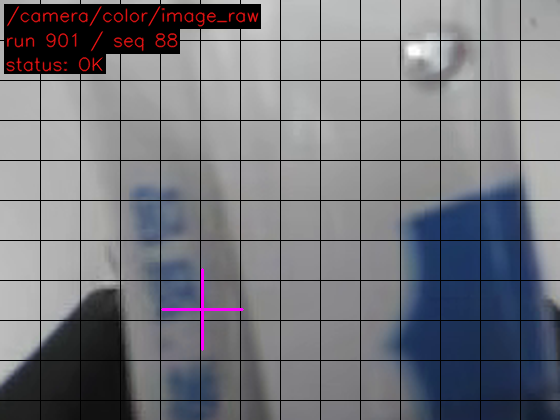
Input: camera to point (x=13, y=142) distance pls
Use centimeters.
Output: About 14.8 cm.
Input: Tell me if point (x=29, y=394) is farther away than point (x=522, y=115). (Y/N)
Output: N
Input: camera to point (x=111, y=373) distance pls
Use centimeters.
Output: Maybe 10.5 cm.
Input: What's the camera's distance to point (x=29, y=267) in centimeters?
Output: Its depth is about 14.5 cm.
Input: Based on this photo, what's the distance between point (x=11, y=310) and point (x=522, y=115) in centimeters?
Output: Roughly 8.5 cm.
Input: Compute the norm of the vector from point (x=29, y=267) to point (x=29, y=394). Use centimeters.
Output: I'd say 5.3 cm.
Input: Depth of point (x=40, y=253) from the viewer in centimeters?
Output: It's about 14.6 cm away.
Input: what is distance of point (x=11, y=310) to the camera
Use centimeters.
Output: 14.4 cm.
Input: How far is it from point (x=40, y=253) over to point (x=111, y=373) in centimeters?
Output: I'd say 4.6 cm.
